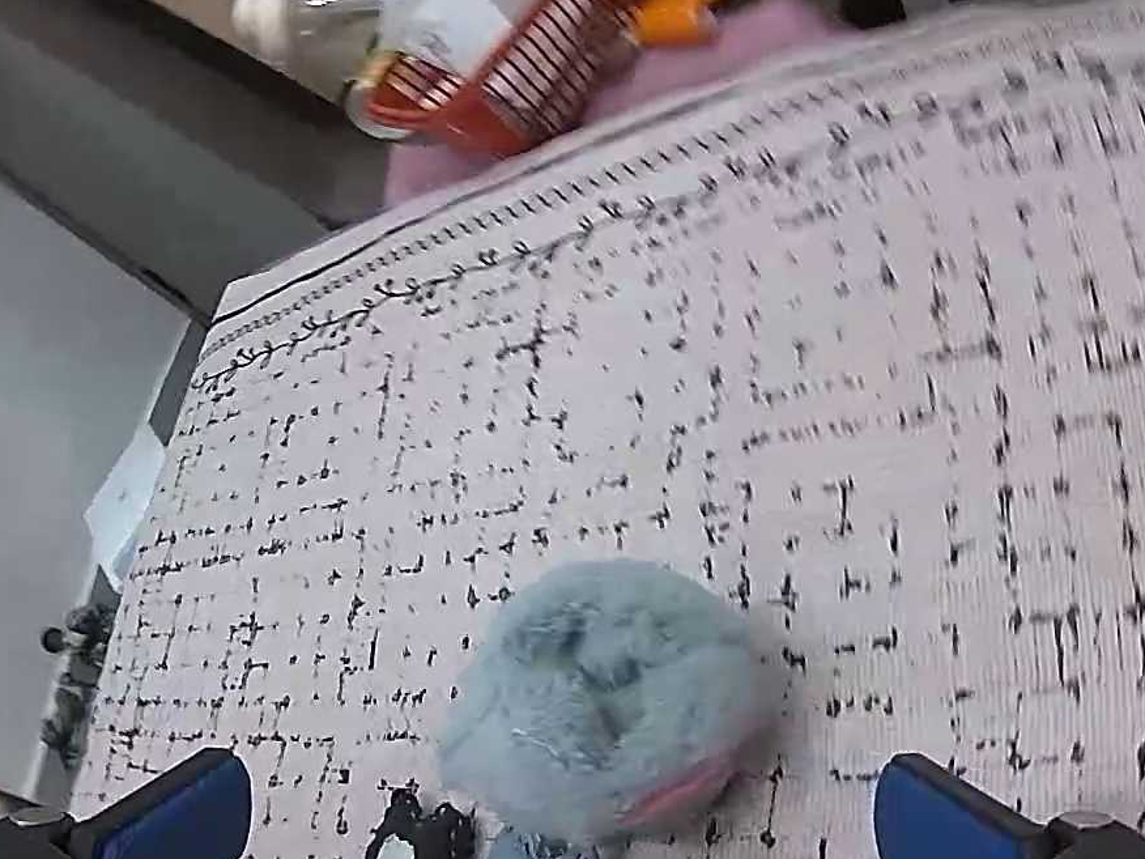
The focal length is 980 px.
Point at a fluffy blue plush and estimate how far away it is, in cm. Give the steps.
Location: (613, 679)
Endpoints: (532, 835), (683, 576)
Size in the image = √((683 - 532)² + (835 - 576)²) = 300 px
Actual size ≈ 8.5 cm
Depth = focal length · actual size / size in the image = 980 · 8.5 / 300 = 27.8 cm
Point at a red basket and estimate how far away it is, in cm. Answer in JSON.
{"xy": [548, 47], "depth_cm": 53.0}
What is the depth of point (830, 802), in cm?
28.7
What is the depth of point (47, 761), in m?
1.364
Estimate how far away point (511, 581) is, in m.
0.415
